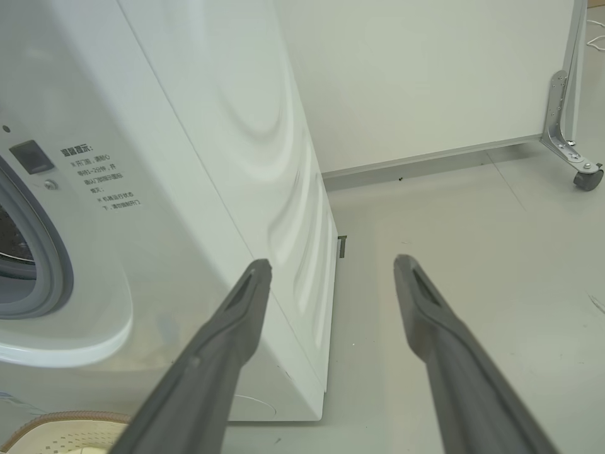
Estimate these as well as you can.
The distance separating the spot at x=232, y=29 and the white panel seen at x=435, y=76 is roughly 552 millimeters.
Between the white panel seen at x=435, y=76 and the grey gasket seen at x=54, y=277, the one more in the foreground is the grey gasket.
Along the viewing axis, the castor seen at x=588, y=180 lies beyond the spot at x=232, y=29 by 311 millimeters.
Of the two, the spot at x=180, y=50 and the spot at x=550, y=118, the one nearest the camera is the spot at x=180, y=50.
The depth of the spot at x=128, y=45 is 192 millimeters.
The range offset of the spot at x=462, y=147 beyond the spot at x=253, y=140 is 448 millimeters.
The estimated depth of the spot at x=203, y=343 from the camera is 78 millimeters.
